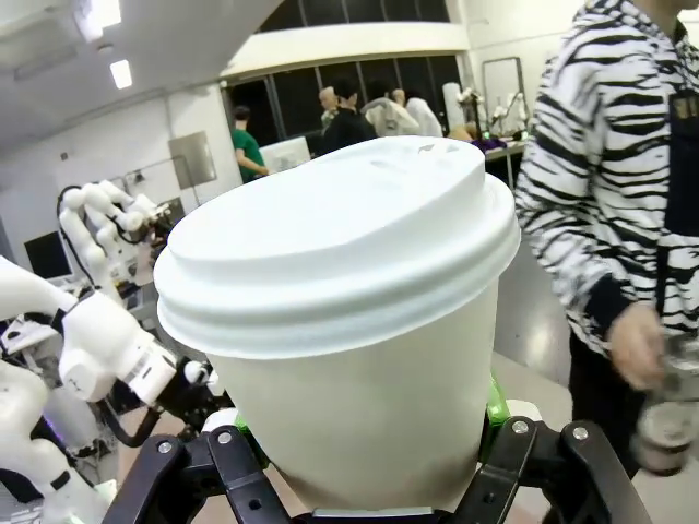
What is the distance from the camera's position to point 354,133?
2.90 m

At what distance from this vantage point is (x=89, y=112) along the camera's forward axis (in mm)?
4656

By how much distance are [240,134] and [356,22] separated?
3504mm

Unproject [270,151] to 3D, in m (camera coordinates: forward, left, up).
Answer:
(4.607, 0.959, 1.445)

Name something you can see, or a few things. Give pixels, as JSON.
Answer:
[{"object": "cup", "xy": [360, 404]}]

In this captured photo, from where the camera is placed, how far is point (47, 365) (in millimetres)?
1832

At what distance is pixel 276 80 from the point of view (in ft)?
19.17

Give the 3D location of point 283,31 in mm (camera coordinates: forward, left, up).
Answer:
(5481, 1053, 3811)

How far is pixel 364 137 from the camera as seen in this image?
2945 millimetres

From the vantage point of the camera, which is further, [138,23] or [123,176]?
[123,176]

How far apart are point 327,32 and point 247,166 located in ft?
11.13

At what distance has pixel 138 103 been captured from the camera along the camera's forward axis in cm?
507.0

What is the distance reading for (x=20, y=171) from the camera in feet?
14.16

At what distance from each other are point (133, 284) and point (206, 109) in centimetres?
428.5

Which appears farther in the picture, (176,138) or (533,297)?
(176,138)

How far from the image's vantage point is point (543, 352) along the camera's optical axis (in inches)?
83.62

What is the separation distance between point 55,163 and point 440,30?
6900 mm
